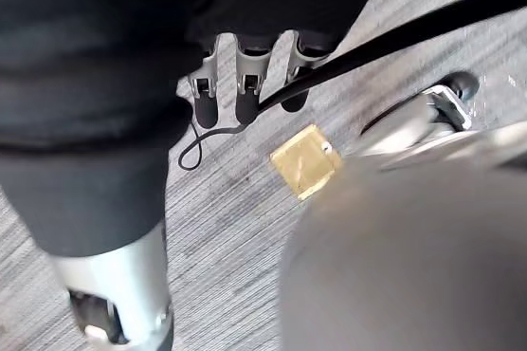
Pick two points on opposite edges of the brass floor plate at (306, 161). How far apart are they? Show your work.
Actual size ≈ 11.3 cm
Edges: (283, 180), (330, 144)
Apparent size = √((330 − 283)² + (180 − 144)²) = 59 px
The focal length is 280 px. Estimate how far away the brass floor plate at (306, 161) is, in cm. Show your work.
Distance from the camera = focal length × actual size ÷ apparent size = 280 × 11.3 ÷ 59 = 53.6 cm
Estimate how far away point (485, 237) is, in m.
0.121
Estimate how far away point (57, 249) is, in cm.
5.8
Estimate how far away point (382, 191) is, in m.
0.186
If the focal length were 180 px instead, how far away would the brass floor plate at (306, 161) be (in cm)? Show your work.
Distance from the camera = focal length × actual size ÷ apparent size = 180 × 11.3 ÷ 59 = 34.5 cm
